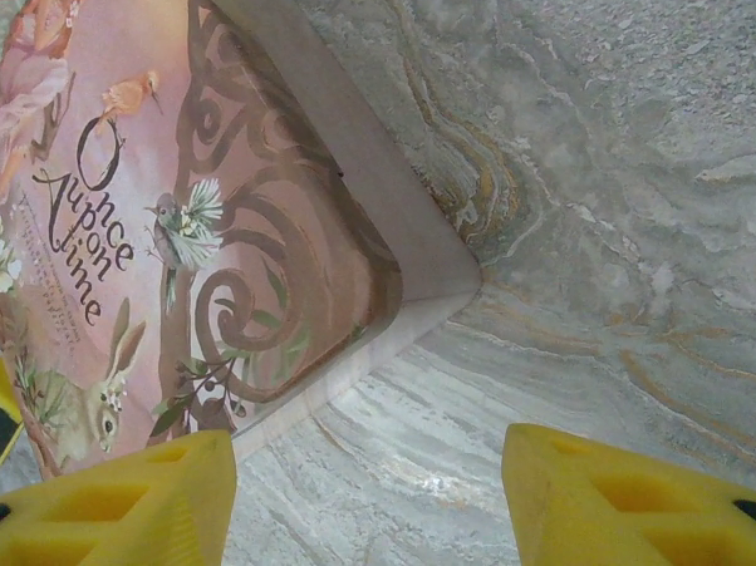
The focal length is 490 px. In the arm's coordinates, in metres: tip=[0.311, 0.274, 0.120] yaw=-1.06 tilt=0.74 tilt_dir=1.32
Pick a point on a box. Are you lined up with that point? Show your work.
Box: pixel (211, 190)
Spot straight below the gripper: (522, 369)
Error right in the picture ≈ -0.062 m
Error up in the picture ≈ 0.060 m
Picture right, in the arm's axes = (cos(yaw), sin(yaw)) = (cos(-1.06), sin(-1.06)) = (0.489, -0.872)
Picture up, in the arm's axes = (-sin(yaw), cos(yaw)) = (0.872, 0.489)
Move = error right · picture right + error up · picture up = -0.062 · (0.489, -0.872) + 0.060 · (0.872, 0.489) = (0.022, 0.083) m
Target = tip + move = (0.311, 0.274) + (0.022, 0.083) = (0.333, 0.357) m
Length of the move = √(0.022² + 0.083²) = 0.086 m
Lined up (within 0.02 m)? 0.086 ≥ 0.02, so no
